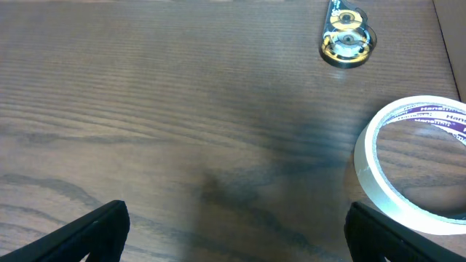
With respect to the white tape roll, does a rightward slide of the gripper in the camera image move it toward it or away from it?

Toward it

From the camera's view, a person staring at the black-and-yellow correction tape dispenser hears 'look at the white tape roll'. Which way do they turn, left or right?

Right

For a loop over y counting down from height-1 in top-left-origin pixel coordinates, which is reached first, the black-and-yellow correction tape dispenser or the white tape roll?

The white tape roll

